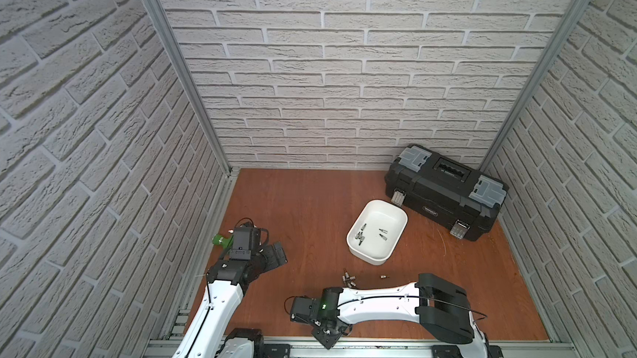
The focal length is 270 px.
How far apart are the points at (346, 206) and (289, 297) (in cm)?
49.2
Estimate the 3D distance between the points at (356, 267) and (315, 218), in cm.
25.8
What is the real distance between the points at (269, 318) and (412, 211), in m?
0.655
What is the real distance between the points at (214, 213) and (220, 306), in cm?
72.5
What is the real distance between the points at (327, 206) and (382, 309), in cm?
63.0
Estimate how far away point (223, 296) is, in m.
0.505
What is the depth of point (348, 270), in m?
0.928
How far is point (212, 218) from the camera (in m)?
1.113
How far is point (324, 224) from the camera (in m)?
1.048
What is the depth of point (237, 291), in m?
0.528
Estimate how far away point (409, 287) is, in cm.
50.5
